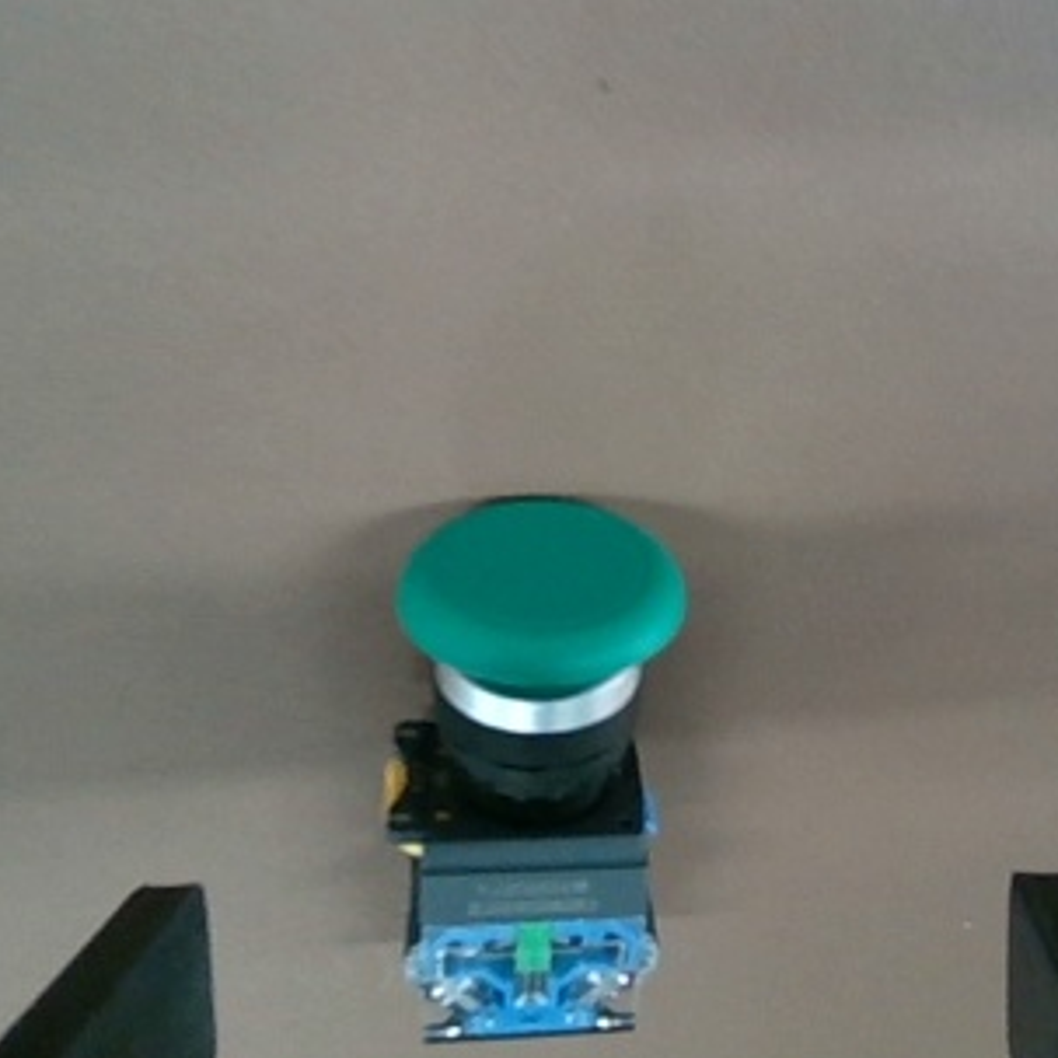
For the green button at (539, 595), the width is 3.9 cm.
